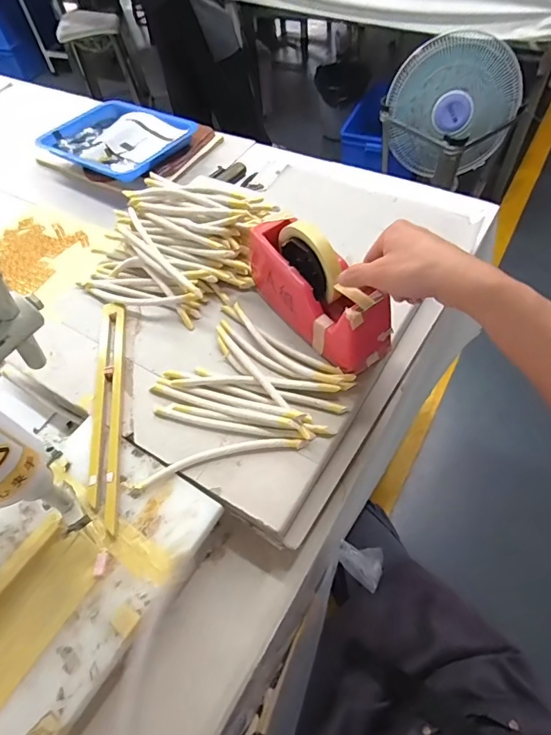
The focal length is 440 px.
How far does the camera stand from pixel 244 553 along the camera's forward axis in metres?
0.470

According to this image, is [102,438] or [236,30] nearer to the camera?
[102,438]

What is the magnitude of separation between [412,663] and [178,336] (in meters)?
0.503

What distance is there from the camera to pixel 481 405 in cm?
110.7

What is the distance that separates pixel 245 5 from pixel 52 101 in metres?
0.981

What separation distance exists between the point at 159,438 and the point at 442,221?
52.1 centimetres

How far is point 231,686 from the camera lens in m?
0.414

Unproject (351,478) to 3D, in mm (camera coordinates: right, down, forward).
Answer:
(90, 130, 509)

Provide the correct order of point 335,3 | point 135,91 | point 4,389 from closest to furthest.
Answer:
point 4,389 → point 335,3 → point 135,91

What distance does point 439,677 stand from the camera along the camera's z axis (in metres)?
0.504

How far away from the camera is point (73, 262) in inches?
29.10

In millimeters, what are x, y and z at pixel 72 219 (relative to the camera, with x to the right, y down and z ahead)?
(-377, -275, 807)

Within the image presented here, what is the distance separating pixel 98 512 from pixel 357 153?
1760mm

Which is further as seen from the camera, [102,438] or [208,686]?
[102,438]

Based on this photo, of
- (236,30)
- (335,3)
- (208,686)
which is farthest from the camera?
(236,30)

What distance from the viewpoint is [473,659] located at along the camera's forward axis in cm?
52.7

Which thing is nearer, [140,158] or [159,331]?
[159,331]

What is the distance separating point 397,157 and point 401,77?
236mm

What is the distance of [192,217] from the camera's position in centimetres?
60.6

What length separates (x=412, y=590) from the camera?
0.621 meters

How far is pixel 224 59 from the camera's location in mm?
1680

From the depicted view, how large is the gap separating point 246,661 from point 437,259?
41.7cm

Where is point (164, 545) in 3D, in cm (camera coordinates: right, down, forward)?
(-10.8, 17.3, 42.1)
